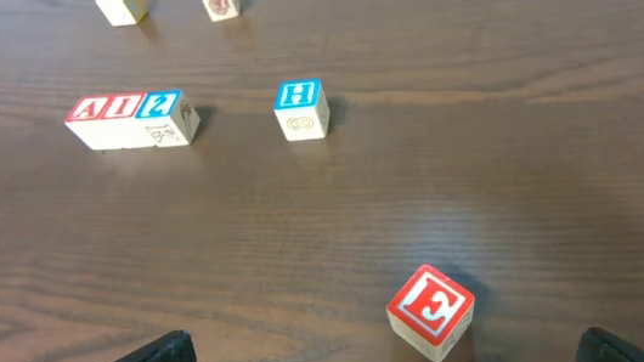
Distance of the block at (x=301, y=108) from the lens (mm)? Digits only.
270
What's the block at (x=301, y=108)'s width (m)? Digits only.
0.036
